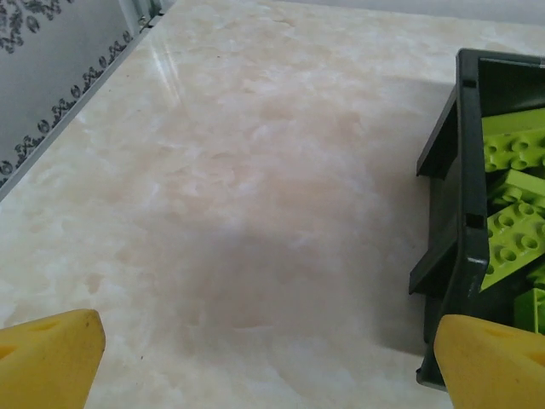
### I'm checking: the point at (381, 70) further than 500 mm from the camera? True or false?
False

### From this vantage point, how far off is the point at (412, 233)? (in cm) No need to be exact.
22 cm

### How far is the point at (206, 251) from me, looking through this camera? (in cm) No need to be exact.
22 cm

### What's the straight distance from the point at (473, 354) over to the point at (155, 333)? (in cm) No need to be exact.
17 cm

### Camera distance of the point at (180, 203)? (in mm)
245 mm

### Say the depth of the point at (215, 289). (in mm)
208 mm

